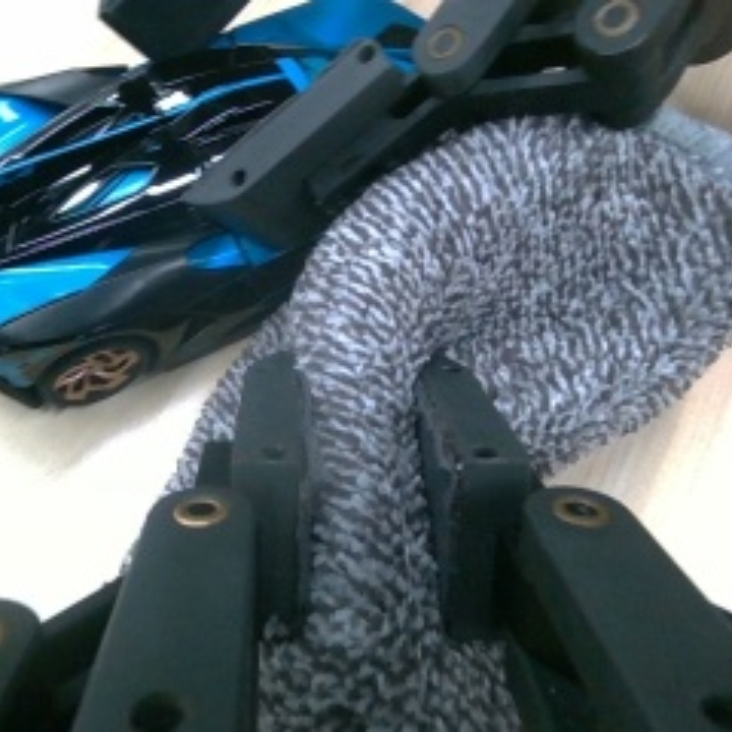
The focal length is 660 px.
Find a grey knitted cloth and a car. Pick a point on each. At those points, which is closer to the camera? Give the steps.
Grey knitted cloth: at (571, 248), depth ≈ 8.8 cm
Car: at (32, 254), depth ≈ 11.9 cm
Comparison: 8.8 < 11.9
Closer to the camera: grey knitted cloth
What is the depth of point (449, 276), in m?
0.085
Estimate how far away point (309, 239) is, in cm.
12.0
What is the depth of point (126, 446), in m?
0.134
